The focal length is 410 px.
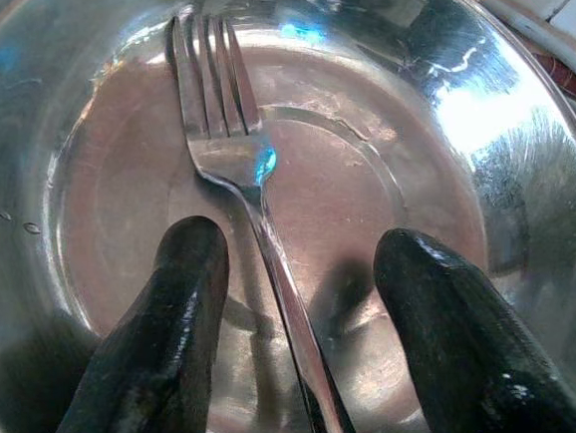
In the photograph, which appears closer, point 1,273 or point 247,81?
point 1,273

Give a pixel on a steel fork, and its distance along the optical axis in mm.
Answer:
[222, 133], 122 mm

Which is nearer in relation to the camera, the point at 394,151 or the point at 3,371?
the point at 3,371

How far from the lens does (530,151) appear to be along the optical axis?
5.74 inches

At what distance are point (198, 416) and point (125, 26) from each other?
109 millimetres

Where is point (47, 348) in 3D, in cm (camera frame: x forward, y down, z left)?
(8.0, 2.7, 5.0)

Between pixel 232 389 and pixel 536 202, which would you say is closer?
pixel 232 389

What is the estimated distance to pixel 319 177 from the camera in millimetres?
133

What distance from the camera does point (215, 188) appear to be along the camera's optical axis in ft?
0.390

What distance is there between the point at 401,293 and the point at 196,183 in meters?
0.066

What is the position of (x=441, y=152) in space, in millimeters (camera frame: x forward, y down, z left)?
(153, -24, -58)

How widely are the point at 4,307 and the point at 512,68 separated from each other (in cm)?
17.1

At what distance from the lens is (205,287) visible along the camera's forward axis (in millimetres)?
73

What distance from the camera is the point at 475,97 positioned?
15.2cm

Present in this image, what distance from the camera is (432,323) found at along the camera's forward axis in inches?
2.83

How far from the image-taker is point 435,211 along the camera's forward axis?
0.474ft

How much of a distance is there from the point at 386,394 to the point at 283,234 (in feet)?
0.170

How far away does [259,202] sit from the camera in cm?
11.5
